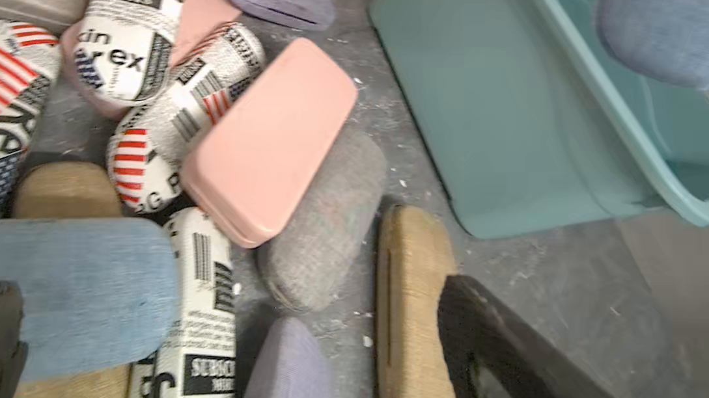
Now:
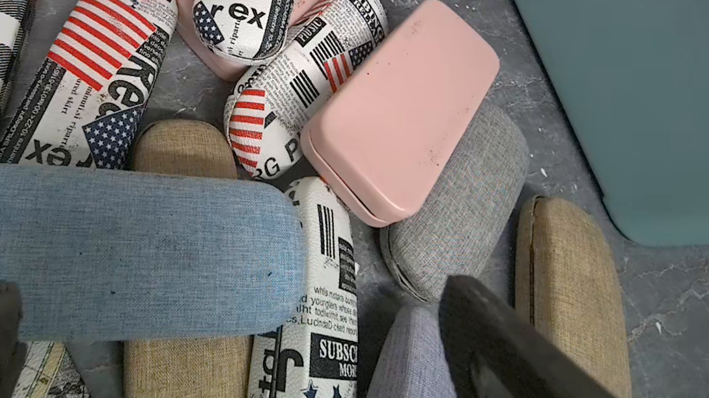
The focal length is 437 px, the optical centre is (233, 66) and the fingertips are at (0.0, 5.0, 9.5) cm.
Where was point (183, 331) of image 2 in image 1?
[56, 370]
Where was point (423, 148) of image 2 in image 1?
[289, 173]
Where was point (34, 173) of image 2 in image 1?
out of view
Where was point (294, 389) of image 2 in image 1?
out of view
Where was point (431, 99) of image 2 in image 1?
[296, 128]
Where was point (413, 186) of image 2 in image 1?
[279, 208]
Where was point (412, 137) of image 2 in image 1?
[279, 163]
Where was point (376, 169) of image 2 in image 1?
[246, 196]
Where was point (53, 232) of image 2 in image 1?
out of view
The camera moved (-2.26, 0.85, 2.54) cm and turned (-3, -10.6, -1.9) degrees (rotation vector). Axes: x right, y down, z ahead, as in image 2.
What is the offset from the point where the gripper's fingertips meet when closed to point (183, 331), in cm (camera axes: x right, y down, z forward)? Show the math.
Match in image 1: (56, 370)
Lens distortion: small
Corrected for the turn = (56, 370) rotated by (3, 10.6, 1.9) degrees = (140, 318)
Parallax in x = 140 - 183 = -43 px
Pixels from centre = 140 - 233 = -93 px
Depth = (focal length * move right - pixels from centre * move ahead) / parallax = (437 * (-2.26) - (-93) * 2.54) / (-43) = (-987.62 - (-236.22)) / (-43) = -751.4 / (-43) = 17.5 cm
Right of the camera ≈ -2.0 cm
Down from the camera ≈ 10.0 cm
Offset = (right, down, depth) - fingertips = (-2.0, 10.0, 17.5) - (0.0, 5.0, 9.5) = (-2.0, 5.0, 8.0) cm
Between the fingers? no
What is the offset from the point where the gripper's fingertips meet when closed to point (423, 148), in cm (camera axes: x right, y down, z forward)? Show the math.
Match in image 1: (289, 173)
Lens distortion: small
Corrected for the turn = (289, 173) rotated by (3, 10.6, 1.9) degrees = (370, 156)
Parallax in x = 370 - 423 = -53 px
Pixels from centre = 370 - 233 = 137 px
Depth = (focal length * move right - pixels from centre * move ahead) / parallax = (437 * (-2.26) - 137 * 2.54) / (-53) = (-987.62 - 347.98) / (-53) = -1335.6 / (-53) = 25.2 cm
Right of the camera ≈ 11.0 cm
Down from the camera ≈ 4.5 cm
Offset = (right, down, depth) - fingertips = (11.0, 4.5, 25.2) - (0.0, 5.0, 9.5) = (11.0, -0.5, 15.7) cm
Between the fingers? no
